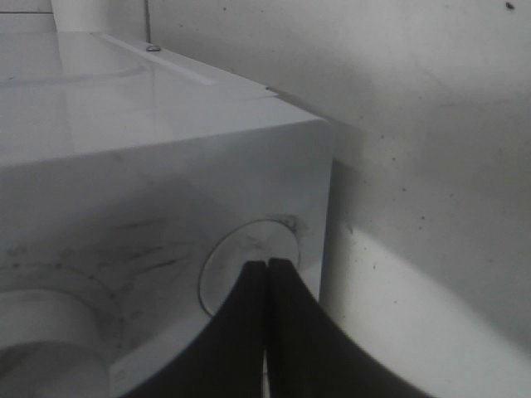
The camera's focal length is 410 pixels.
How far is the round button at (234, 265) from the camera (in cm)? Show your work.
True span: about 3.3 cm
Edge pixels: (199, 287), (291, 230)
Span in pixels = sqrt((291 - 199)^2 + (287 - 230)^2) = 108 px
Distance from the camera = focal length * true span / span in pixels = 410 * 3.3 / 108 = 12.5 cm
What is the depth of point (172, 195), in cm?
10.4
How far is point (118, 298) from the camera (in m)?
0.105
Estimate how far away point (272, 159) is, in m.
0.117
